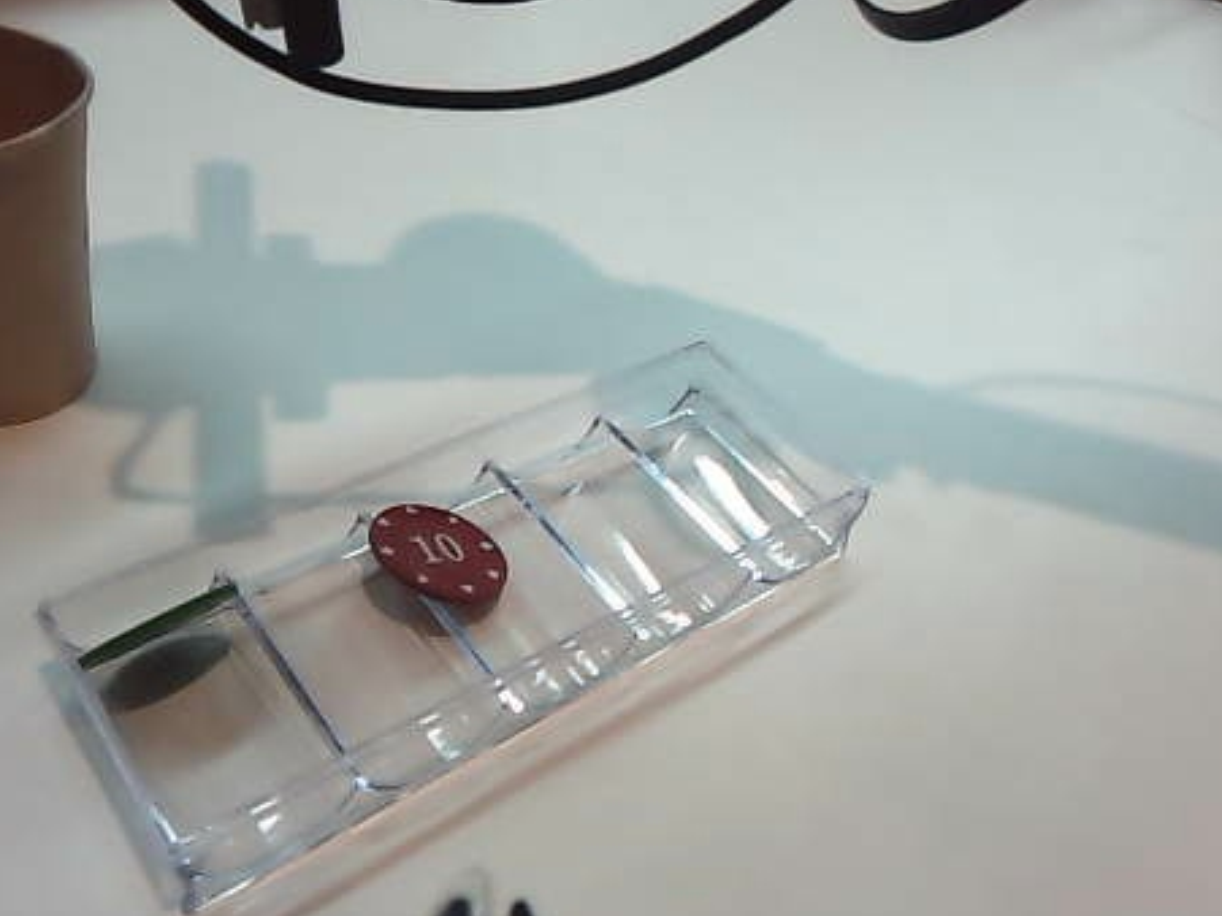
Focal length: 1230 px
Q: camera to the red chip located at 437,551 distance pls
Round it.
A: 13 inches
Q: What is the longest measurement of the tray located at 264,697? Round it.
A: 9 inches
